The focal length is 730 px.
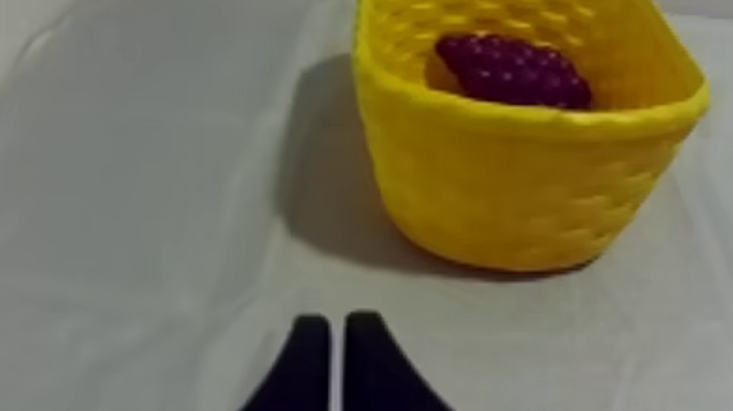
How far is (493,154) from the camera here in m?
0.330

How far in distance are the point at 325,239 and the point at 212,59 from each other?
0.233m

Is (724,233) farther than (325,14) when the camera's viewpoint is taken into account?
No

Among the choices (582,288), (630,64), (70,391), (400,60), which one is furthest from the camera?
(400,60)

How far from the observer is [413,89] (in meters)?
0.329

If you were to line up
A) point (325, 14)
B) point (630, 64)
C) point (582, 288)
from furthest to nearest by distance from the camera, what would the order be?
point (325, 14) → point (630, 64) → point (582, 288)

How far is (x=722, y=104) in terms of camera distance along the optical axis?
1.710ft

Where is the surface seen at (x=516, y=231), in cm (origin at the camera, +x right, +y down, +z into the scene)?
(7.5, 1.4, 36.0)

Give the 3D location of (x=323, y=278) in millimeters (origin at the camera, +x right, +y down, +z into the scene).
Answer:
(-23, 39, 387)

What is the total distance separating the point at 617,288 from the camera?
37.7 cm

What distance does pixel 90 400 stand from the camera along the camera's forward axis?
0.326m

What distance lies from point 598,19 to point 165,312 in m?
0.347

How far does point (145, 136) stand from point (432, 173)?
235mm

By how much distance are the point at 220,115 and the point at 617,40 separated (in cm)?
28.2

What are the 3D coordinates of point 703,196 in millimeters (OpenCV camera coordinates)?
(218, -4, 433)

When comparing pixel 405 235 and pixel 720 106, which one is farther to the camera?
pixel 720 106

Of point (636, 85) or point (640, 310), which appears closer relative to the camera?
point (640, 310)

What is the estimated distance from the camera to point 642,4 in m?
0.424

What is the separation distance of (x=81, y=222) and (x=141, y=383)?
0.135m

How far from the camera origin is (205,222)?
423 millimetres

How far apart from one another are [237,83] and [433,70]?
0.489 feet

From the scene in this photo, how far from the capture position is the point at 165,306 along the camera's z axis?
37.3 cm

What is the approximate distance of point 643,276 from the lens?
0.382m
